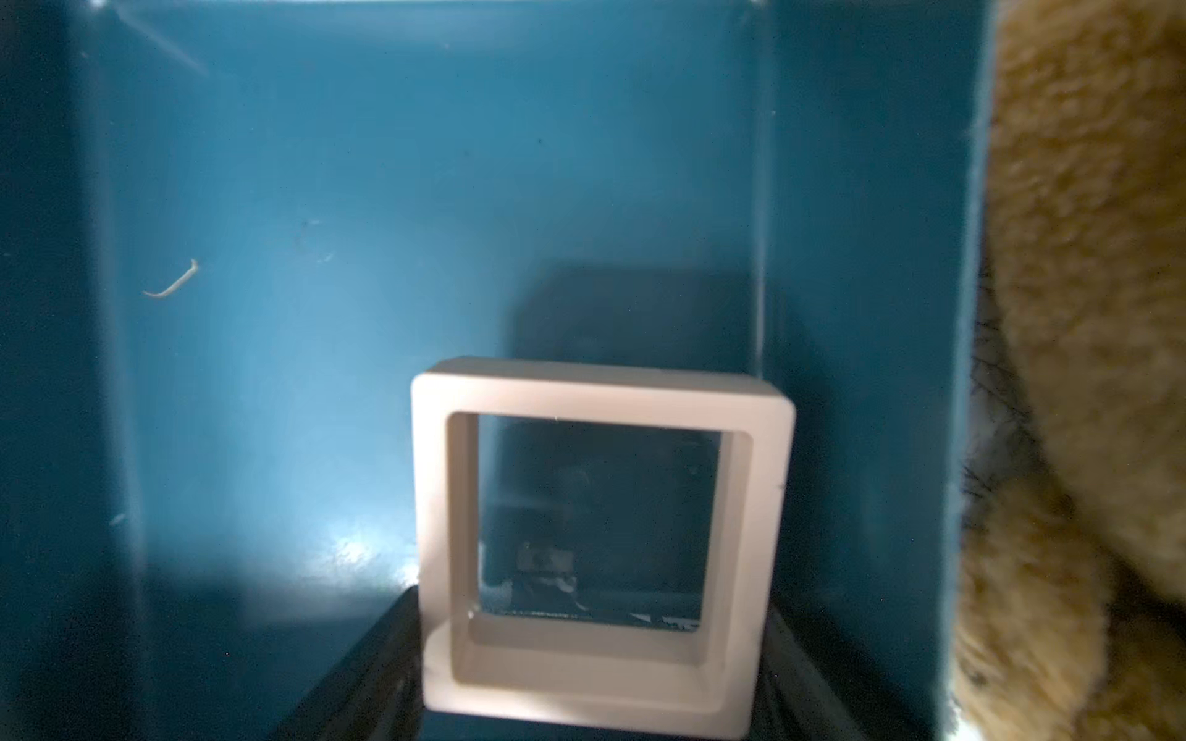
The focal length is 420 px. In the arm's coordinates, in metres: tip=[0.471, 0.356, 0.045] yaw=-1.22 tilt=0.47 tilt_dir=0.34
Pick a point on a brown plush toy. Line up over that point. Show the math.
Brown plush toy: at (1072, 585)
Spot straight below the gripper: (588, 559)
Gap right in the image ~ 0.108 m
Gap up in the image ~ 0.006 m, ignoring height (the point only appears below the landing spot because of the viewpoint)
Image right, in the arm's axes = (cos(yaw), sin(yaw)) = (cos(-1.22), sin(-1.22)) = (0.344, -0.939)
Image up, in the arm's axes = (-sin(yaw), cos(yaw)) = (0.939, 0.344)
Move = gap right * image right + gap up * image up = 0.108 * (0.344, -0.939) + 0.006 * (0.939, 0.344) = (0.043, -0.099) m
Goal = tip + move = (0.471, 0.356) + (0.043, -0.099) = (0.514, 0.257) m
Length of the move = sqrt(0.043**2 + (-0.099)**2) = 0.108 m
Already lined up (within 0.02 m)? 0.108 >= 0.02, so no
